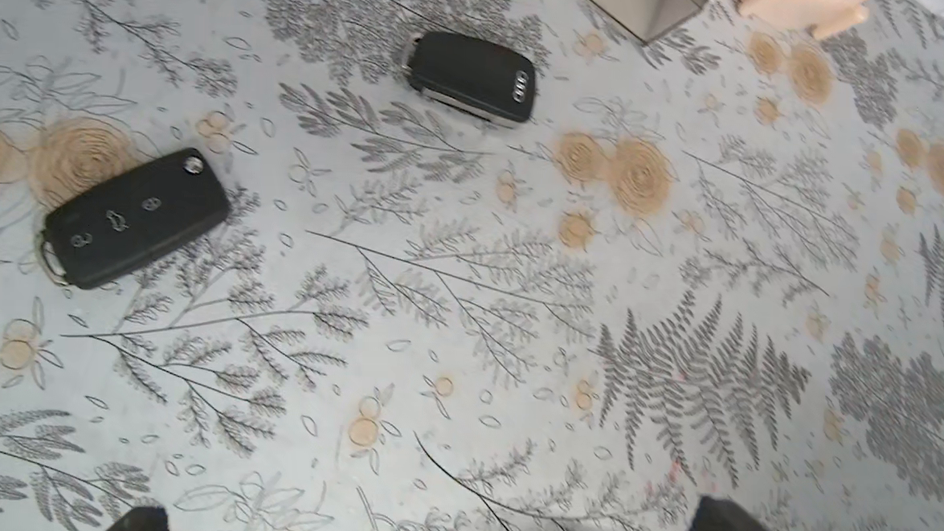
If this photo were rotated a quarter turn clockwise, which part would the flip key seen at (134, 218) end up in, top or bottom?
top
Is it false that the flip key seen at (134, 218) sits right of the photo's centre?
yes
